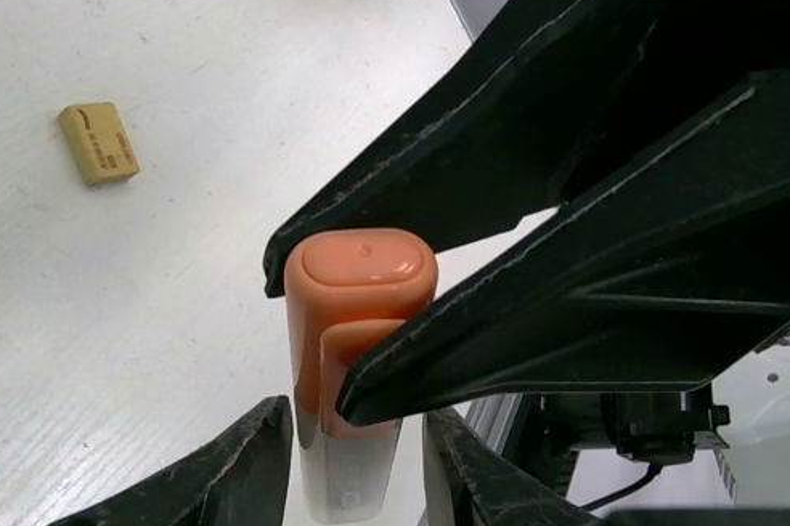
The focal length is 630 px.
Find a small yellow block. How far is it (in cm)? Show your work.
Pixel: (92, 127)
Opposite edges: (83, 105), (113, 180)
Size in pixels = sqrt((113 - 83)**2 + (180 - 105)**2) = 81 px
True size ~ 3.3 cm
Distance = focal length * true size / size in pixels = 630 * 3.3 / 81 = 25.7 cm
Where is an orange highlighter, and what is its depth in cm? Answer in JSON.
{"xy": [355, 284], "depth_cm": 9.7}
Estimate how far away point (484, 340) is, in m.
0.092
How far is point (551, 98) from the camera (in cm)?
10.4
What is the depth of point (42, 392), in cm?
24.9
